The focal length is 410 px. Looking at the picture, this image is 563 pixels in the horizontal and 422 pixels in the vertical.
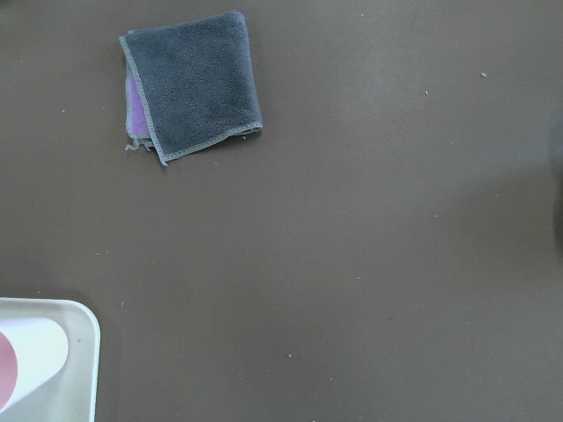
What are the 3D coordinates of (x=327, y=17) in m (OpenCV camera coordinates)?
(0.045, -0.193, 0.406)

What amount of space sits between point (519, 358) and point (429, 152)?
0.657 feet

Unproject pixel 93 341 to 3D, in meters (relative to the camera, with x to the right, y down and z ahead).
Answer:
(-0.177, 0.123, 0.380)

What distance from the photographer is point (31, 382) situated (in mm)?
320

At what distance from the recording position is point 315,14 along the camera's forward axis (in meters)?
0.41

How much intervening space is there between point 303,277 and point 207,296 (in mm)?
92

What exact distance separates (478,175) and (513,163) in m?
0.04

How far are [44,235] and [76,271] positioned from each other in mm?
49

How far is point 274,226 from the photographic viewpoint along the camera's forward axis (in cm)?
38.5

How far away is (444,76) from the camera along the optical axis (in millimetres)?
392

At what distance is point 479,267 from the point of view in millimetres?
370

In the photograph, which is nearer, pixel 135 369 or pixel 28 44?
pixel 135 369

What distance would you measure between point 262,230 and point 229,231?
3.2cm

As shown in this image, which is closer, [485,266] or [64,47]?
[485,266]

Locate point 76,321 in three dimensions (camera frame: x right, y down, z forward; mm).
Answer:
(-194, 105, 383)

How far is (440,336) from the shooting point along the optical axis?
36.5 centimetres

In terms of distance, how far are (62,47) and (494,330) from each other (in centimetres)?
50.2

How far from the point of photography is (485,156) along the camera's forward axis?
1.251ft

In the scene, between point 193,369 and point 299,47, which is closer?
point 193,369

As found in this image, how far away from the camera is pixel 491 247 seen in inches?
14.61

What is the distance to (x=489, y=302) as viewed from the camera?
36.5 centimetres
